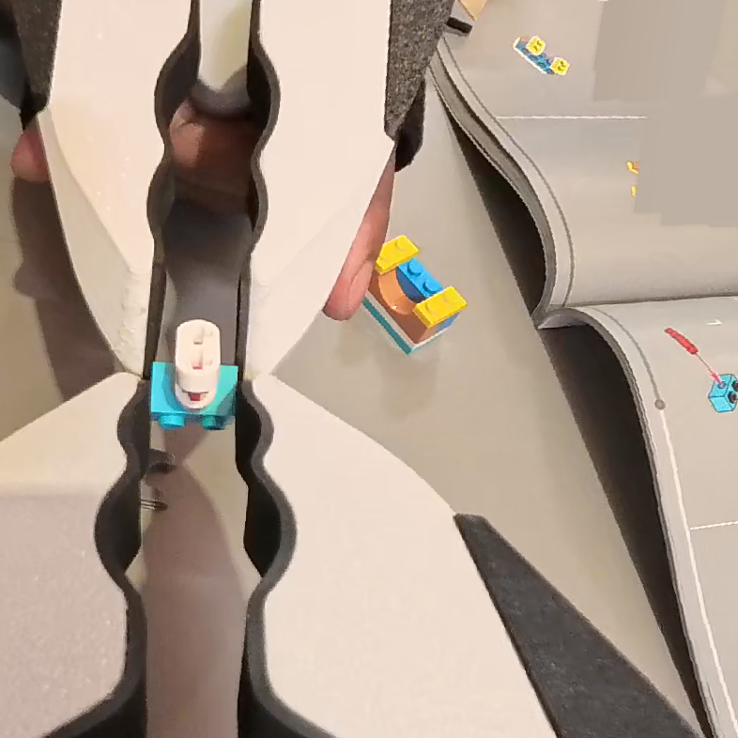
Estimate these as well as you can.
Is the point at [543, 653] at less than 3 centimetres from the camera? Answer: no
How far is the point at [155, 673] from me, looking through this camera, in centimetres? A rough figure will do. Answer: 19 centimetres
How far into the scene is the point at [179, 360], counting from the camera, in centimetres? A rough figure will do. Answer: 13 centimetres
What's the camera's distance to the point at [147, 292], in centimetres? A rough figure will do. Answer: 14 centimetres
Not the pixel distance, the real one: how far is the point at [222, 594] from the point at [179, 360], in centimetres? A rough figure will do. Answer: 10 centimetres
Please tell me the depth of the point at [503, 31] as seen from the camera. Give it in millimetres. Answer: 373 millimetres
